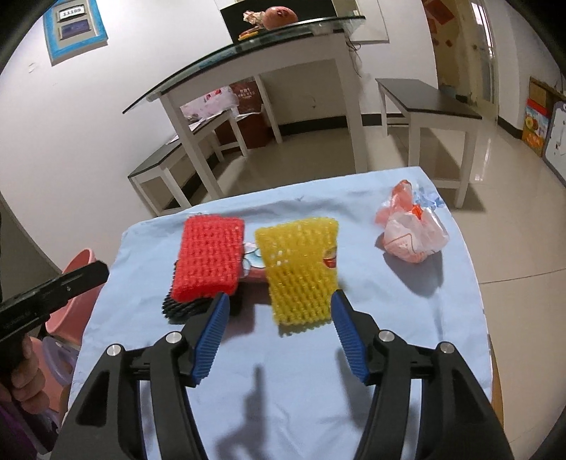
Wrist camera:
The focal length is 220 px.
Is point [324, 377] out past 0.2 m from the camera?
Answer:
no
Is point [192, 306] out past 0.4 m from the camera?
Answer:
no
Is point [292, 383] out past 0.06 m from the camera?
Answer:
yes
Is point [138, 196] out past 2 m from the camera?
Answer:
no
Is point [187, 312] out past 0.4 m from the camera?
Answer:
no
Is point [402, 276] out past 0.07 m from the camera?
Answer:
yes
